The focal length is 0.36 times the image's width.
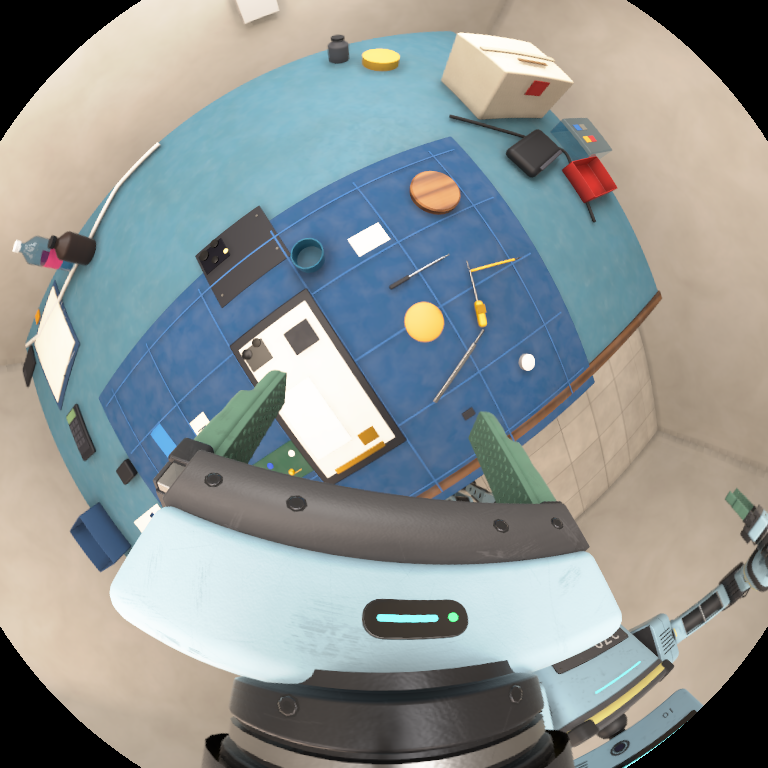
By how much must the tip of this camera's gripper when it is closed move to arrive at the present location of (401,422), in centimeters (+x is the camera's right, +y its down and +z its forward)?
(3.9, 7.1, 44.6)

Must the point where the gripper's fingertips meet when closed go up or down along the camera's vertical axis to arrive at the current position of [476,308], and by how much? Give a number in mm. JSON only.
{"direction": "up", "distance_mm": 179}

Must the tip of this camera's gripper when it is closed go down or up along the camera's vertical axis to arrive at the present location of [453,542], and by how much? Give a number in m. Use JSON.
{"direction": "down", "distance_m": 0.022}

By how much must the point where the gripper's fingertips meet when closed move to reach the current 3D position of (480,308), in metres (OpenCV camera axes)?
(0.210, -0.178, 0.403)

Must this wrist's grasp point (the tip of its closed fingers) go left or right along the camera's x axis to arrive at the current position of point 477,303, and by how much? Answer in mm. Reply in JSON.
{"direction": "right", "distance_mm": 205}

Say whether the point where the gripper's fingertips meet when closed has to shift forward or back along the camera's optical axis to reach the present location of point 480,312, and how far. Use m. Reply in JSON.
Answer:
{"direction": "forward", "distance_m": 0.405}

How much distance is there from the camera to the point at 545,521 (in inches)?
2.43

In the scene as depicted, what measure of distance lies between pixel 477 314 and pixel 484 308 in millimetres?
21

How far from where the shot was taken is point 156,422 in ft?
1.82

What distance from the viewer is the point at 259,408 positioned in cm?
10.7

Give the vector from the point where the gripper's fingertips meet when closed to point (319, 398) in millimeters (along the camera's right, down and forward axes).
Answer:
(-135, 17, 413)

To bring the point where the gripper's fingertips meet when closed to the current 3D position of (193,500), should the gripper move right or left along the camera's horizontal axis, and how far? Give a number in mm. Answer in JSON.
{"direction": "left", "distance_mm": 40}

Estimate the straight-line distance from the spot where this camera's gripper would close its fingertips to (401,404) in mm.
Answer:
445

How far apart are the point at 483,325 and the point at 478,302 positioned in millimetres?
52

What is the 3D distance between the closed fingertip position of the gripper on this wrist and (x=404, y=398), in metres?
0.44

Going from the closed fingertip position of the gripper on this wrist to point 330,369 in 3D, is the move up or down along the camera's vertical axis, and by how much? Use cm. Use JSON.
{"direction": "up", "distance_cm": 4.3}

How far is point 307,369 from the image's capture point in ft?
1.83

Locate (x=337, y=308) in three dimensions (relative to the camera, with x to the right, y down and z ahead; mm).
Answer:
(-98, -159, 556)

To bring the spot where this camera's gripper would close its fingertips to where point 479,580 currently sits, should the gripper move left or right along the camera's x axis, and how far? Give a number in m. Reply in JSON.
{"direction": "right", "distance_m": 0.020}

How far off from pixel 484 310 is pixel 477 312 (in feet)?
0.05
